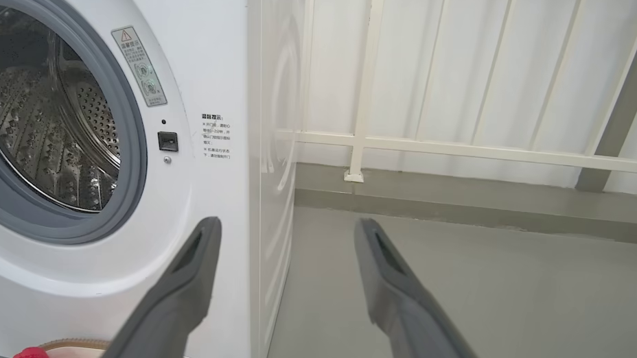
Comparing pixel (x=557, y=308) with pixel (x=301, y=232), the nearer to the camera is pixel (x=557, y=308).
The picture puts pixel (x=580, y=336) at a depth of 80.9 centimeters.
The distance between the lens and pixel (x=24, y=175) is 50.8 centimeters.
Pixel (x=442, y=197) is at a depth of 129.8 centimeters.
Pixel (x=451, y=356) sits 6.2 centimeters from the camera.
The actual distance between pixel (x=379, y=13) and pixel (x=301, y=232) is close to 75.3 centimeters.
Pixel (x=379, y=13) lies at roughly 113.8 centimeters from the camera.
